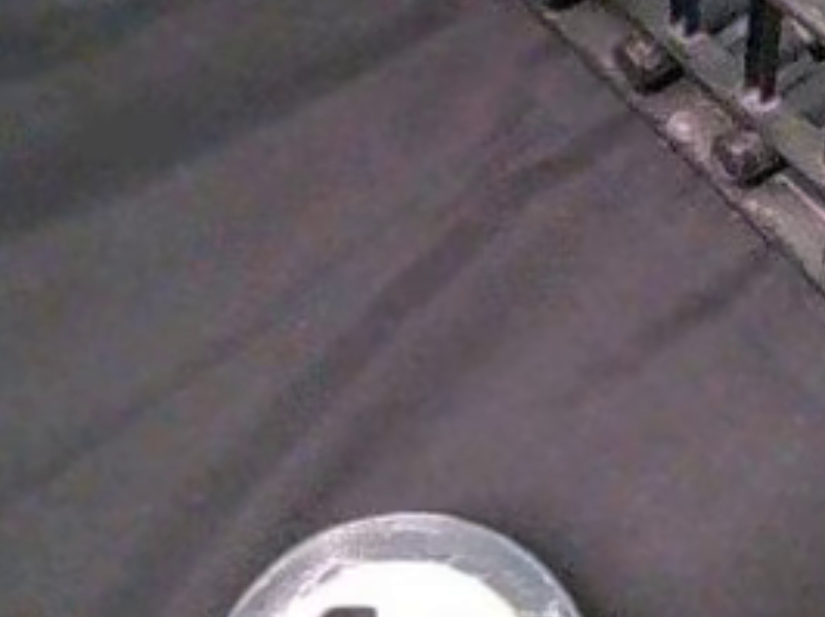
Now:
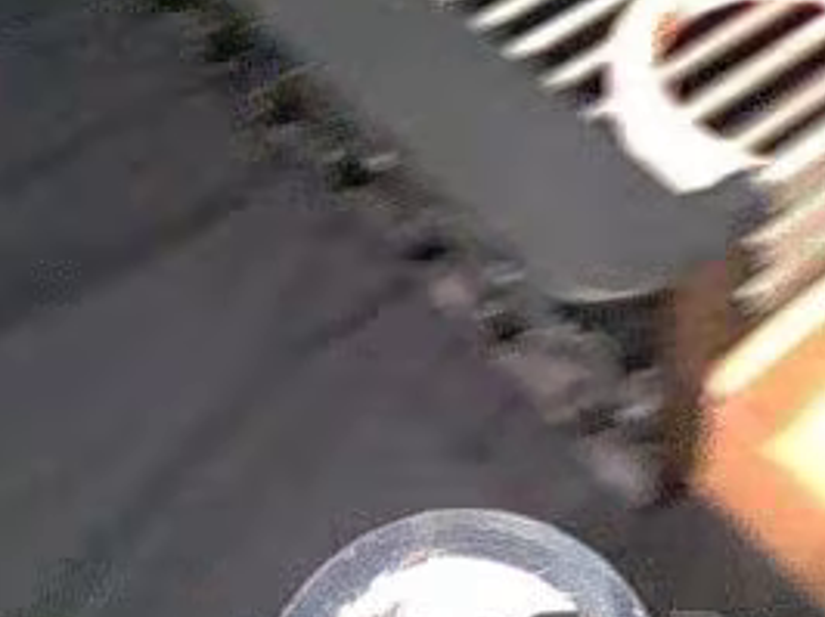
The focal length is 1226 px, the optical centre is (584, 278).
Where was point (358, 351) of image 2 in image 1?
[581, 192]
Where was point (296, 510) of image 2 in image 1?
[518, 368]
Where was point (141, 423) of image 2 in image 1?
[338, 265]
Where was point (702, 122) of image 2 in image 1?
out of view
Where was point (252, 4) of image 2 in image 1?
out of view
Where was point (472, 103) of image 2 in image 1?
out of view
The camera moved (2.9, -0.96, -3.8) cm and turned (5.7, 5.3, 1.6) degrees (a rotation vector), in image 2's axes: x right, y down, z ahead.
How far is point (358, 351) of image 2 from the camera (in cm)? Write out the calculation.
In image 1: (581, 192)
Lens distortion: small
With the camera's turn undone = (581, 192) rotated by (-5.7, -5.3, -1.6) degrees = (467, 316)
Shift in x = 467 - 358 = 109 px
Pixels from centre = 467 - 584 = -117 px
Depth = (focal length * move right - pixels from centre * move ahead) / shift = (1226 * 2.9 - (-117) * (-3.8)) / 109 = (3555.4 - 444.6) / 109 = 3110.8 / 109 = 28.5 cm
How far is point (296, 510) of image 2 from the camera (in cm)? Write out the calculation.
In image 1: (518, 368)
Lens distortion: small
With the camera's turn undone = (518, 368) rotated by (-5.7, -5.3, -1.6) degrees = (406, 497)
Shift in x = 406 - 296 = 110 px
Pixels from centre = 406 - 584 = -178 px
Depth = (focal length * move right - pixels from centre * move ahead) / shift = (1226 * 2.9 - (-178) * (-3.8)) / 110 = (3555.4 - 676.4) / 110 = 2879 / 110 = 26.2 cm
